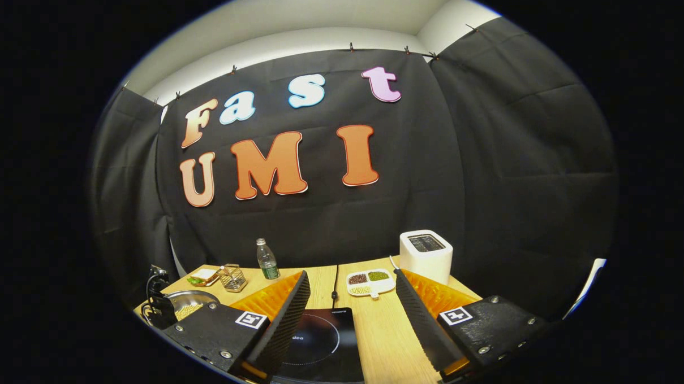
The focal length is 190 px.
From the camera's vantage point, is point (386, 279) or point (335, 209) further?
point (335, 209)

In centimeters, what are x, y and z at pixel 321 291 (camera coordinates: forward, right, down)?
(51.1, -7.2, 36.9)

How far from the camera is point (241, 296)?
18.42 inches

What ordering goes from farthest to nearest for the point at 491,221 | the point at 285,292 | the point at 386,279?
the point at 491,221 > the point at 386,279 > the point at 285,292

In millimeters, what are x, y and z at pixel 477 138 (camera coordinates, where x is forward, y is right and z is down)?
(651, 646, -299)

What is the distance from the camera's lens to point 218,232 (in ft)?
2.464

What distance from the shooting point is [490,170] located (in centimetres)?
61.4

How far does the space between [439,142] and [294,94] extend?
76.0 cm

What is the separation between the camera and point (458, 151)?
2.549 feet

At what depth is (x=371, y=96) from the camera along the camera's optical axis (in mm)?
754

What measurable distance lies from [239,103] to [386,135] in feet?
2.564

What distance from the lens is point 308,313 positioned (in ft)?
1.111

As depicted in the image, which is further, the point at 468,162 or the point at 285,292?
the point at 468,162

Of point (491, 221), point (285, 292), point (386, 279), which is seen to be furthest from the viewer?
point (491, 221)

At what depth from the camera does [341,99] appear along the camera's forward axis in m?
0.748

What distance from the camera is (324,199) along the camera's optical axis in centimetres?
76.4

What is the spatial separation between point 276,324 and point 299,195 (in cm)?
71.4

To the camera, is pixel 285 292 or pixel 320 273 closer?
pixel 285 292

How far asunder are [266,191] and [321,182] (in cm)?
24.7

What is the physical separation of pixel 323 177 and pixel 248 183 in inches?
13.72

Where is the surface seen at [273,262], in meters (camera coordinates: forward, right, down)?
(0.537, -0.233, 0.269)

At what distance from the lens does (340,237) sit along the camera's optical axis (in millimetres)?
773

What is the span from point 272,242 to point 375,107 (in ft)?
2.807
